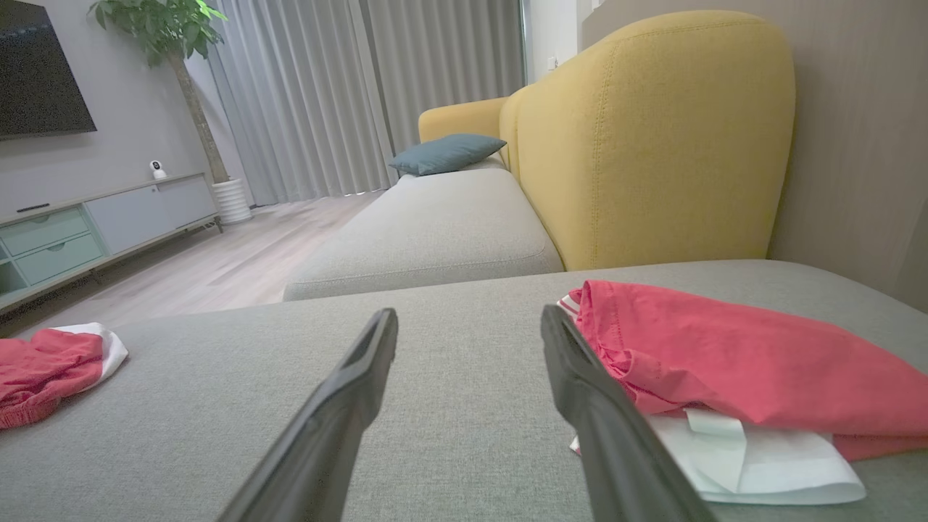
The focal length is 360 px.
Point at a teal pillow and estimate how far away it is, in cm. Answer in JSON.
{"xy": [446, 154], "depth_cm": 167.8}
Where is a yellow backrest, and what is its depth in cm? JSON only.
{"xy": [655, 120], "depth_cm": 48.3}
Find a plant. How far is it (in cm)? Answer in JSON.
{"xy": [165, 24], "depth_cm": 255.7}
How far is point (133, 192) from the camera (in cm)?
214.6
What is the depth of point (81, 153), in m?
2.17
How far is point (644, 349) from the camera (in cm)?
24.9
